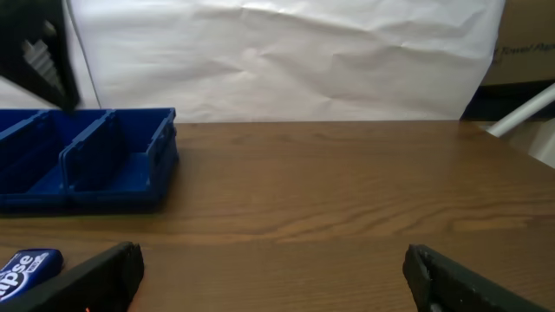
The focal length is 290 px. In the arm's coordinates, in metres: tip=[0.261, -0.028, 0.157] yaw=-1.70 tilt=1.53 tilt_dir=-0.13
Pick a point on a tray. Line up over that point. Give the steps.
Tray: at (88, 165)
Going straight down, the gripper lands: below the picture
Offset right in the picture ≈ -0.245 m
Offset up in the picture ≈ 0.234 m
Picture right, in the arm's axes = (cos(yaw), sin(yaw)) = (cos(-1.70), sin(-1.70)) = (-0.129, -0.992)
Picture up, in the arm's axes = (-sin(yaw), cos(yaw)) = (0.992, -0.129)
Move = offset right × picture right + offset up × picture up = -0.245 × (-0.129, -0.992) + 0.234 × (0.992, -0.129) = (0.264, 0.213) m
Goal = tip + move = (0.261, -0.028) + (0.264, 0.213) = (0.525, 0.185) m
Distance to move = √(0.264² + 0.213²) = 0.339 m
Lined up before the move (within 0.02 m)? 0.339 ≥ 0.02, so no
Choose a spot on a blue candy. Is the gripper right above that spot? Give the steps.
Blue candy: at (26, 263)
Going straight down, the gripper lands: below the picture
Offset right in the picture ≈ -0.230 m
Offset up in the picture ≈ 0.100 m
Picture right, in the arm's axes = (cos(yaw), sin(yaw)) = (cos(-1.70), sin(-1.70)) = (-0.129, -0.992)
Picture up, in the arm's axes = (-sin(yaw), cos(yaw)) = (0.992, -0.129)
Move = offset right × picture right + offset up × picture up = -0.230 × (-0.129, -0.992) + 0.100 × (0.992, -0.129) = (0.129, 0.215) m
Goal = tip + move = (0.261, -0.028) + (0.129, 0.215) = (0.390, 0.187) m
Distance to move = √(0.129² + 0.215²) = 0.251 m
Lined up (within 0.02 m)? 0.251 ≥ 0.02, so no
